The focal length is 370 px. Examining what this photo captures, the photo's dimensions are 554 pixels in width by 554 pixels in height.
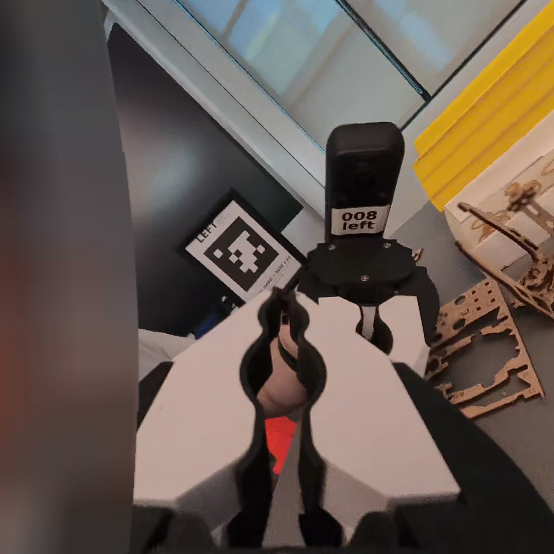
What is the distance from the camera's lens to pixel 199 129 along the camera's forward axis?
1.563 m

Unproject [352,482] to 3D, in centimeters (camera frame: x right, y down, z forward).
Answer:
(1.3, 3.7, 6.2)

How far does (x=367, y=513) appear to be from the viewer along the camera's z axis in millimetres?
56

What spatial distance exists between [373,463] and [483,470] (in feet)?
0.066

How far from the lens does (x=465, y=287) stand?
0.358 m

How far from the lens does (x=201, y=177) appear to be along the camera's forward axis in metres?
1.599

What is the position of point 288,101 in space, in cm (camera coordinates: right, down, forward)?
(8.0, -125.2, 291.7)

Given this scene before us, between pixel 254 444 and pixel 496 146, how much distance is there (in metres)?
0.505

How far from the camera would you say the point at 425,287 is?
0.241 meters

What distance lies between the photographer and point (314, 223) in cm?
294.2

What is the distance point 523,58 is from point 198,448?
513 millimetres

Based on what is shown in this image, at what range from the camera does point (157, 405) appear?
0.262 feet

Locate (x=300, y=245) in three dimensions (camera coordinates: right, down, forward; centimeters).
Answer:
(17.6, -20.1, 287.1)

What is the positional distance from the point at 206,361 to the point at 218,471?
0.033 m

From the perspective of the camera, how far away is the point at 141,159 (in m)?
1.616

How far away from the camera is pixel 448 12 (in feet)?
7.896
